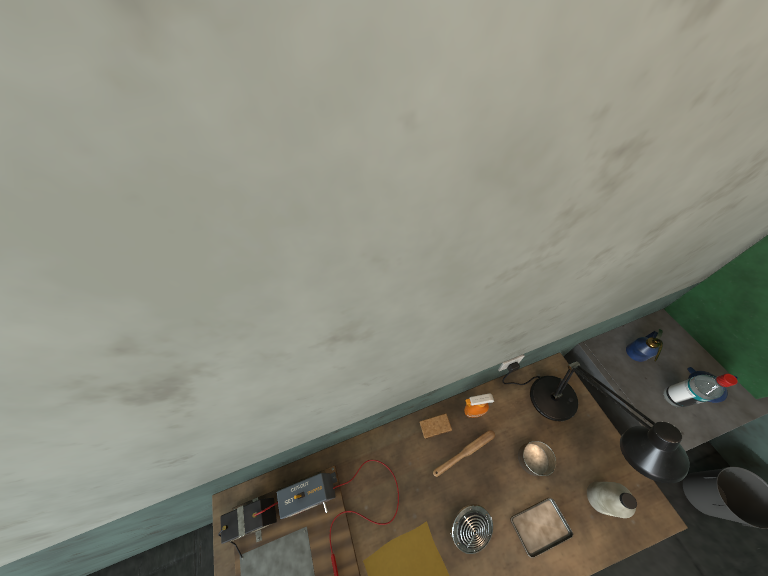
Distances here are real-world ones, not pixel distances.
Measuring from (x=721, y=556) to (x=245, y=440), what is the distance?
2.375m

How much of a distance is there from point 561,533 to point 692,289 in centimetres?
101.1

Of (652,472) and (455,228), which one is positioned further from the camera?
(652,472)

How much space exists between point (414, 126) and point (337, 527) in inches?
49.49

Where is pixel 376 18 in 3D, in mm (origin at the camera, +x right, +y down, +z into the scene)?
(-5, -163, 182)

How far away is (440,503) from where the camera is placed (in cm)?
104.9

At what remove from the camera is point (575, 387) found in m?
1.192

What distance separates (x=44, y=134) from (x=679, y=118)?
1.892 ft

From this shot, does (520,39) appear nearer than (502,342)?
Yes

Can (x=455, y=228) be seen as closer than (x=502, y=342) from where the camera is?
Yes

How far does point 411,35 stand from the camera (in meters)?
0.195

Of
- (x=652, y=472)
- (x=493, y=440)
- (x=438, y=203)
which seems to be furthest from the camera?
(x=493, y=440)

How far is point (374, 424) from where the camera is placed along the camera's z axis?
115.7cm

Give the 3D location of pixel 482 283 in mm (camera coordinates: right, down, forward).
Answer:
(168, -8, 515)

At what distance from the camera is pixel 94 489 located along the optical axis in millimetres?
665

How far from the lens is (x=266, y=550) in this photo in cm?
102.6

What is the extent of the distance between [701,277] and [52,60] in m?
1.597

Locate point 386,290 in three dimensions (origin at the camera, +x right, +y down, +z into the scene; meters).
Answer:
(0.004, 0.004, 0.428)

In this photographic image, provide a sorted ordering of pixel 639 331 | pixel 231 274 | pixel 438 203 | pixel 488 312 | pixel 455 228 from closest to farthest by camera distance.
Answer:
pixel 231 274 → pixel 438 203 → pixel 455 228 → pixel 488 312 → pixel 639 331

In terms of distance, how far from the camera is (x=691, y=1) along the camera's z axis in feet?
0.793

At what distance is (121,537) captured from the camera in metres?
1.216

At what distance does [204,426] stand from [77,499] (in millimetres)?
401

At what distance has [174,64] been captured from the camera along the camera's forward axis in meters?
0.168
